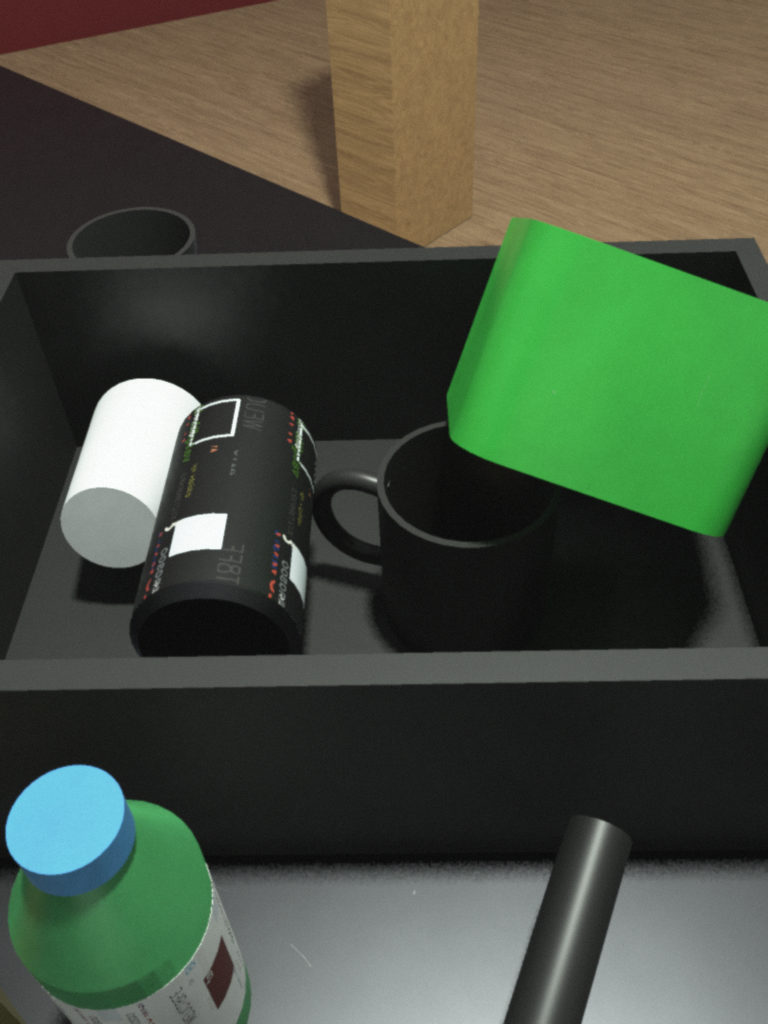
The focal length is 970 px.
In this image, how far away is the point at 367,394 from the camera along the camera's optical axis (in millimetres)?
537

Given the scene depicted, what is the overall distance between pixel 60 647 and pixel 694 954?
0.307 m

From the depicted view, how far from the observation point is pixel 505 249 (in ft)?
1.342

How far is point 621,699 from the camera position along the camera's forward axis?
1.015ft

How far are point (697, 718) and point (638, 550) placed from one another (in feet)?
0.609

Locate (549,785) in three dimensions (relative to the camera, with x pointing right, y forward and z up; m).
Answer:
(0.060, 0.349, -0.099)

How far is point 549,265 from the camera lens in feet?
1.110

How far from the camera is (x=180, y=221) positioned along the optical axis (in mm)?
562

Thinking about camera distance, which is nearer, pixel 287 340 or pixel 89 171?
pixel 287 340

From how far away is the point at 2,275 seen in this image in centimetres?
48.1

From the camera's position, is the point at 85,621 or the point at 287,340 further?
the point at 287,340

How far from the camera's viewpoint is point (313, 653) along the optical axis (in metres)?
0.457

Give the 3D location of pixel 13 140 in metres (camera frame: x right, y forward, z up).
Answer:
(-0.331, 0.864, 0.332)

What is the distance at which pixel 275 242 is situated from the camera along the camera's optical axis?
28.54 inches

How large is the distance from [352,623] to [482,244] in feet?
5.981

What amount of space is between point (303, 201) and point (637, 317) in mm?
487
